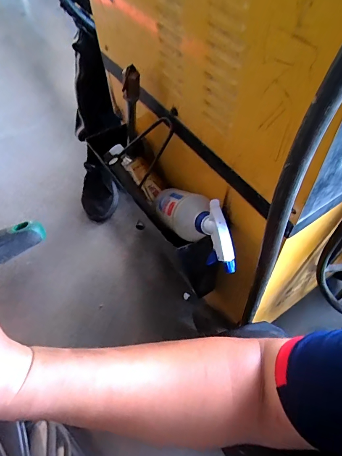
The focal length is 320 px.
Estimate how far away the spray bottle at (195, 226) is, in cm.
47.4
